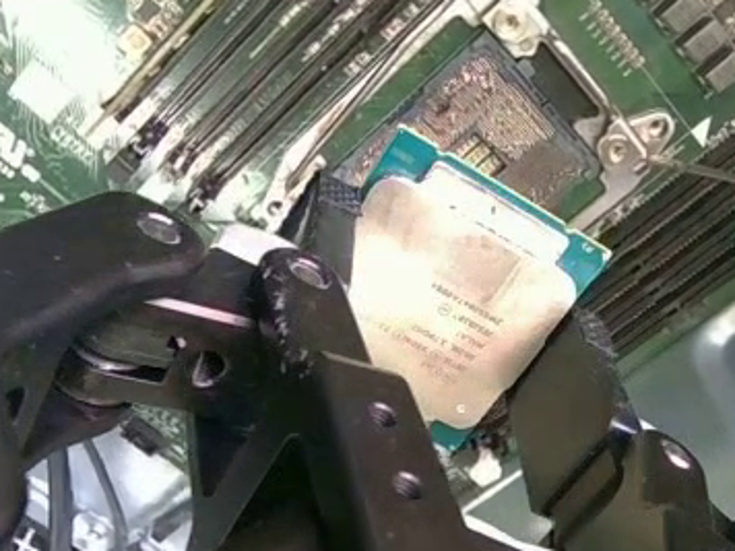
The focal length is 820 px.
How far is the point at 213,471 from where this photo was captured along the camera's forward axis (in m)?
0.11

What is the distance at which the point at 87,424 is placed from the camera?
10.1 cm

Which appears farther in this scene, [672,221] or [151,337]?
[672,221]

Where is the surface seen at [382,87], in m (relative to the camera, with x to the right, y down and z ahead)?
(0.004, -0.050, 0.224)

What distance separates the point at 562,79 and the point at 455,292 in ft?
0.33

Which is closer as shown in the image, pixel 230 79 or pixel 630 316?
pixel 230 79

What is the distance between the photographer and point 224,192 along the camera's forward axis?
0.781 feet

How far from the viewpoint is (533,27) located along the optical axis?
8.40 inches

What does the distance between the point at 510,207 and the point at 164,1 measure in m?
0.12

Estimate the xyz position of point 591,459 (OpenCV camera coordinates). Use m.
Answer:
(0.036, 0.029, 0.127)

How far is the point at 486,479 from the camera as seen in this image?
0.866 feet

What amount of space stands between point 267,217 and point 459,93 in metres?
0.07

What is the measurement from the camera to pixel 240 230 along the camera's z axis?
0.431 feet

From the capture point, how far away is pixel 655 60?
0.725ft

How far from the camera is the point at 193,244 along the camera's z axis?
0.11 m

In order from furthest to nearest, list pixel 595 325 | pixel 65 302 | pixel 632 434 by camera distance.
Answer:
pixel 595 325, pixel 632 434, pixel 65 302

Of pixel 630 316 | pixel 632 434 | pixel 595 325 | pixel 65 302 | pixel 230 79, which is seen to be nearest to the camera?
pixel 65 302

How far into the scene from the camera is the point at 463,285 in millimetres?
148

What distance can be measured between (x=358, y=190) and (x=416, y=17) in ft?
0.29

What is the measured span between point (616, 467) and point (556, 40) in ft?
0.42

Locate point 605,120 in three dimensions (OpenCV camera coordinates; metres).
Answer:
(0.066, -0.043, 0.228)

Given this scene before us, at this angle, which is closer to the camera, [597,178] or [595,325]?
[595,325]

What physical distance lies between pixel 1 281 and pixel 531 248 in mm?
92
